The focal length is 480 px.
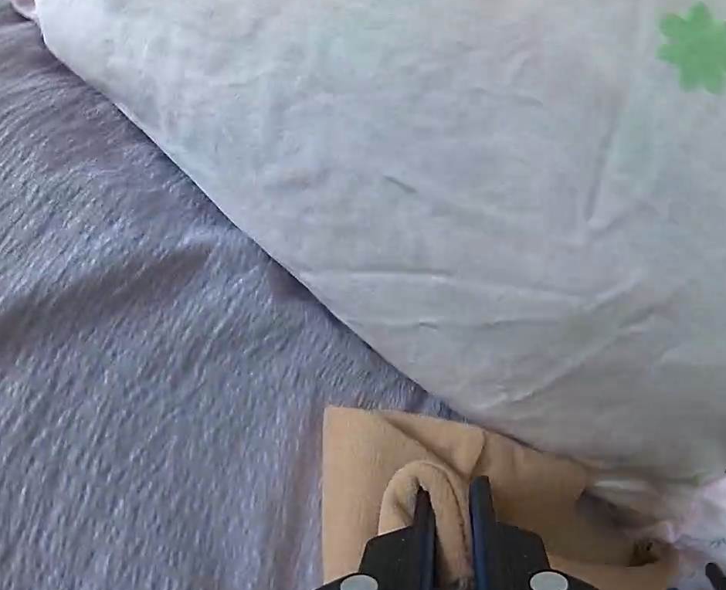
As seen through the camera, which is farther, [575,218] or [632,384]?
[632,384]

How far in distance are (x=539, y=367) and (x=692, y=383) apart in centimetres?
6.4

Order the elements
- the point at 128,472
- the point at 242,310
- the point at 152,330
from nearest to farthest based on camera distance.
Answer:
the point at 128,472 < the point at 152,330 < the point at 242,310

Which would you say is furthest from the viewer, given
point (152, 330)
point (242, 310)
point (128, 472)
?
point (242, 310)

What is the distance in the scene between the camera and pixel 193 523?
102mm

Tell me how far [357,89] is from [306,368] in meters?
0.085

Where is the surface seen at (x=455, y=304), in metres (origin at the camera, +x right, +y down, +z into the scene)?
(0.025, 0.002, 0.129)

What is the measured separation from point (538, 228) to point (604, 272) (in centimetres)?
2.3

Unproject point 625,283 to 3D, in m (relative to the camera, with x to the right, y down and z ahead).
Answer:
(0.070, -0.005, 0.114)

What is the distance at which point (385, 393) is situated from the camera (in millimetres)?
161

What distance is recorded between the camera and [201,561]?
0.098 m

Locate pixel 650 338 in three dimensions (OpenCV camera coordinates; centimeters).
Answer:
(8.7, 1.1, 12.6)

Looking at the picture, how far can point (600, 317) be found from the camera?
0.399ft

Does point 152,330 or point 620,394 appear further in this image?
point 620,394

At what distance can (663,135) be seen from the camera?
0.091 m

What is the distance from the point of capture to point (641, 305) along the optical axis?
0.386 ft

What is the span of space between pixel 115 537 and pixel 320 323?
0.095 meters

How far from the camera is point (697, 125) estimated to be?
0.088m

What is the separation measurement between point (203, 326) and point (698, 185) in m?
0.136

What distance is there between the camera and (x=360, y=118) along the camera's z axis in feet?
0.346

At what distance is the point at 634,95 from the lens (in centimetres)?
8.8

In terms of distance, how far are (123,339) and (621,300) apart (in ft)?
0.432

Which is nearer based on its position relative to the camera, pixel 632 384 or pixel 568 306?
pixel 568 306
